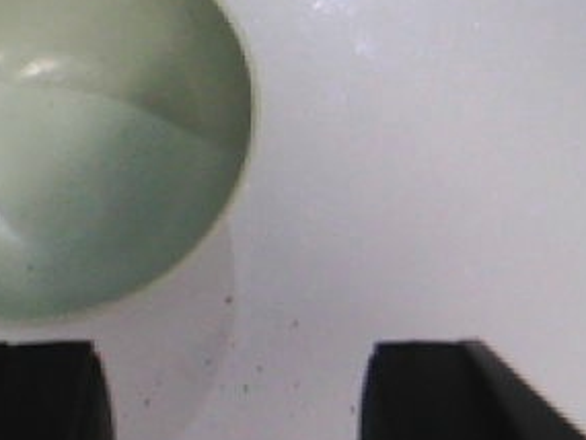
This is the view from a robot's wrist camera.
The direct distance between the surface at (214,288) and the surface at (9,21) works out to 0.11 meters.
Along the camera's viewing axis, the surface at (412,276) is 0.35 meters out.
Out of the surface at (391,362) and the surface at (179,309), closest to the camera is the surface at (391,362).
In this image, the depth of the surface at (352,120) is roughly 0.36 meters.
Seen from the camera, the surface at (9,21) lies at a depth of 0.33 meters.
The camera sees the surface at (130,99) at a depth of 0.34 meters.
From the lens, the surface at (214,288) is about 0.34 meters away.
